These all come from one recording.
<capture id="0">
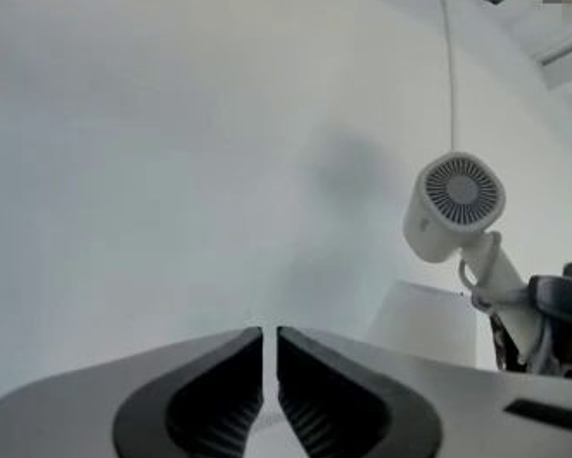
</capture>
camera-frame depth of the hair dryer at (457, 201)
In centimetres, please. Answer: Depth: 18.4 cm.
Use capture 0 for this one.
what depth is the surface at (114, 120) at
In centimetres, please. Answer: The depth is 48.6 cm.
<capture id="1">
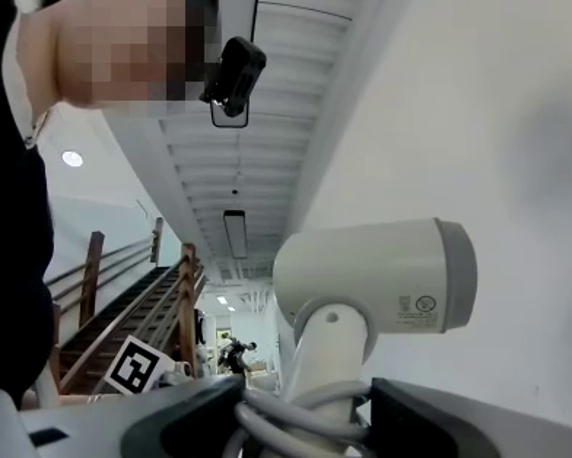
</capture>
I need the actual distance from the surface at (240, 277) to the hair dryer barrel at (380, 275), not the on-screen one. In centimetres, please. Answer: Roughly 471.9 cm.
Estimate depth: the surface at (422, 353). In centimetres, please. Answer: 49.7 cm from the camera.
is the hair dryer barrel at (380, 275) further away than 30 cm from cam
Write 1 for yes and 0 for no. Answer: 0
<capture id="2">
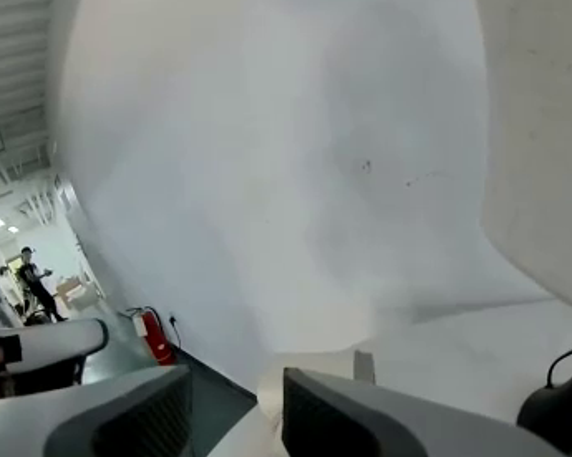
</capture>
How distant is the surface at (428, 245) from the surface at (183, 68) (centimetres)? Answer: About 65.6 cm.
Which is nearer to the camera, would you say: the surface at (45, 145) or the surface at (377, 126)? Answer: It's the surface at (377, 126).
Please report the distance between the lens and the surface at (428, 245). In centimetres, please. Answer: Its depth is about 38.1 cm.
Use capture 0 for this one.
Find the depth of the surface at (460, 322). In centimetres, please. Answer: I'd estimate 36.2 cm.
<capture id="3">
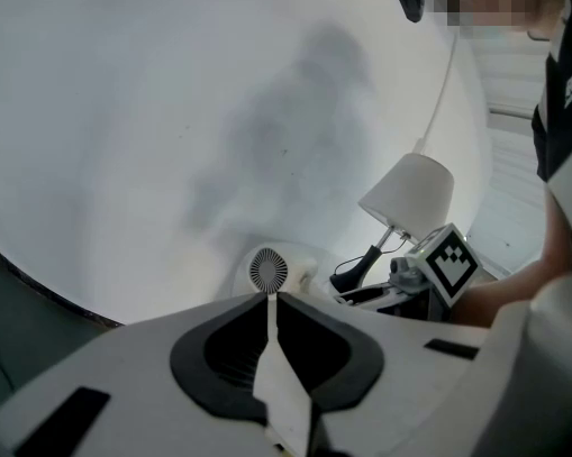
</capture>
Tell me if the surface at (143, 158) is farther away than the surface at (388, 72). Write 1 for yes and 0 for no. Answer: 0
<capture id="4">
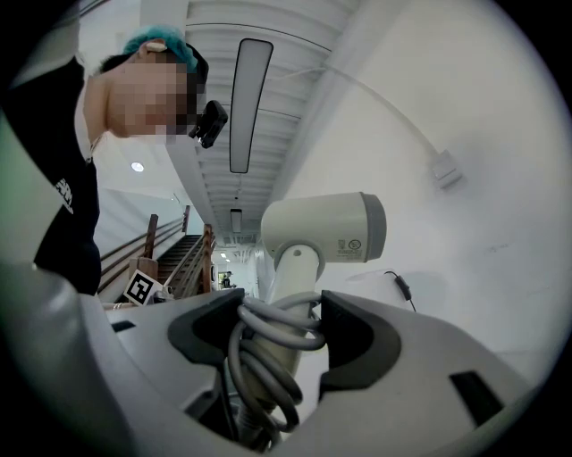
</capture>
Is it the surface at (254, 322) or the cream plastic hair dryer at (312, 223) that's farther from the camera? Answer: The cream plastic hair dryer at (312, 223) is more distant.
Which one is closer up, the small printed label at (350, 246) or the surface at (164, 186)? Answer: Going with the small printed label at (350, 246).
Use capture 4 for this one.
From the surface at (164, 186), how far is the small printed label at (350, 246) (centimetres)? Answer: Close to 538.1 cm.
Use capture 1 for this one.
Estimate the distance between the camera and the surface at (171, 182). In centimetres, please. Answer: Looks like 190.6 cm.
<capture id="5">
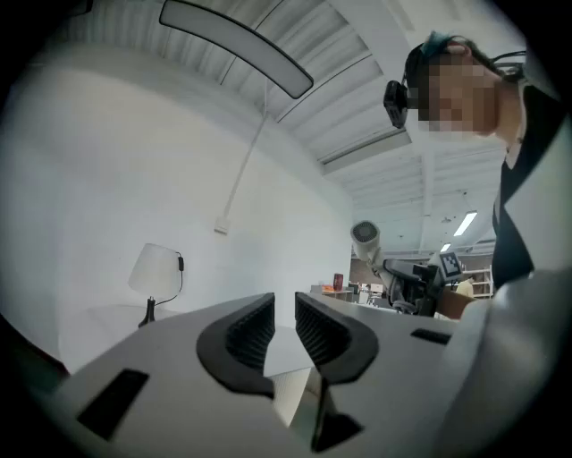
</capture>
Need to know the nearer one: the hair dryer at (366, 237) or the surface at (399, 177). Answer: It's the hair dryer at (366, 237).
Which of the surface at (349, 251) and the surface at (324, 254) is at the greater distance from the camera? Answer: The more distant is the surface at (349, 251).
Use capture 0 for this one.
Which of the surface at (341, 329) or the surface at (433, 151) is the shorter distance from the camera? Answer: Closer: the surface at (341, 329)
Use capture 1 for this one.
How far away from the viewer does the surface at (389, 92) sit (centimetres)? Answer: Around 71.2 cm.
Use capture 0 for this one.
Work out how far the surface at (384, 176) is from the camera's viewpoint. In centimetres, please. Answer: The surface at (384, 176) sits about 67.5 cm away.
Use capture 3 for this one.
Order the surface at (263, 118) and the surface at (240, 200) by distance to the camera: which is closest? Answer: The surface at (263, 118), it seems.
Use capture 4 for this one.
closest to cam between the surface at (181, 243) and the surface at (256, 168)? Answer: The surface at (256, 168) is in front.
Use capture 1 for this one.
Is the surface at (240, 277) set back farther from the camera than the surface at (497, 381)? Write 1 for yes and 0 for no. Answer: 1
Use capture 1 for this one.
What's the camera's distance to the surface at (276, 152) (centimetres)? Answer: Roughly 193.1 cm from the viewpoint.
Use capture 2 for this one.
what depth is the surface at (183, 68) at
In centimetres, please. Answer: 53.8 cm from the camera.
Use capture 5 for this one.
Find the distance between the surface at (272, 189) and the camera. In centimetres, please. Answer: About 115.4 cm from the camera.
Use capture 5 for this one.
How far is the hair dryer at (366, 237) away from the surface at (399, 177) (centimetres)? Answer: Looks like 234.0 cm.
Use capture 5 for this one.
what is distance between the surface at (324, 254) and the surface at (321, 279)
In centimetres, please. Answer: The distance is about 29.2 cm.
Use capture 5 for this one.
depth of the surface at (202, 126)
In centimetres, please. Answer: About 77.3 cm from the camera.
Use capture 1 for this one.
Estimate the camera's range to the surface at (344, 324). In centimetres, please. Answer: Close to 10.9 cm.
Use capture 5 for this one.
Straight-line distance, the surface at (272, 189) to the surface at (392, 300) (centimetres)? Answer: It's about 110.8 cm.
